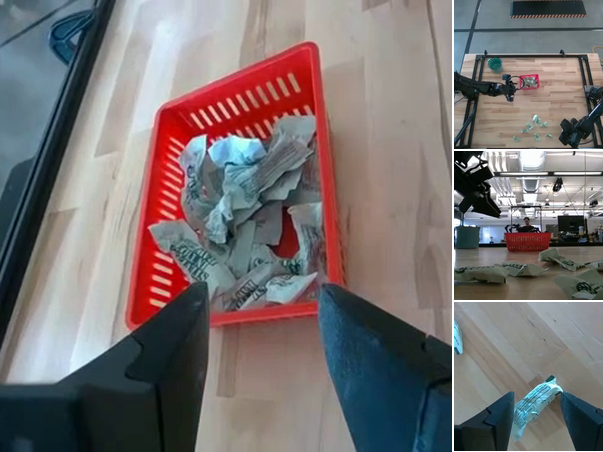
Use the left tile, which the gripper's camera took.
Input: Check whether the end effector's approach axis comes within 0.02 m of the basket seen at (156, 189).
(A) Yes
(B) No
Output: B
Input: 0.08 m forward along the gripper axis — would that still leave it short of the basket seen at (156, 189)?
(A) No
(B) Yes
Output: B
